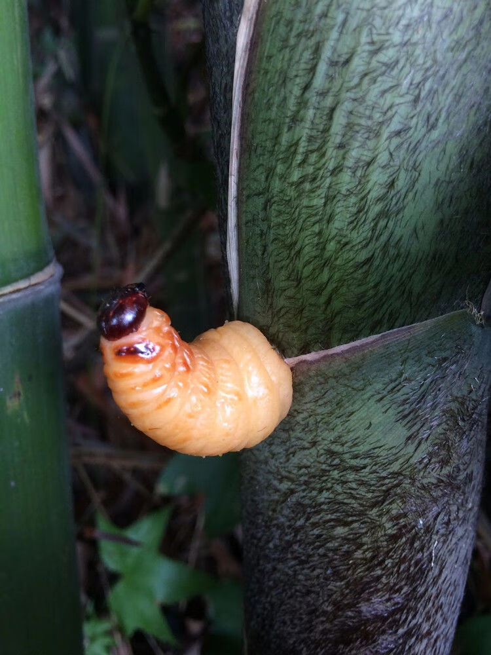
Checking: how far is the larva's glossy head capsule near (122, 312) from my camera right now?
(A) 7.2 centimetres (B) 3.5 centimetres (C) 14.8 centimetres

C

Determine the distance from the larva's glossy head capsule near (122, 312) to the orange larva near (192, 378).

1.6 centimetres

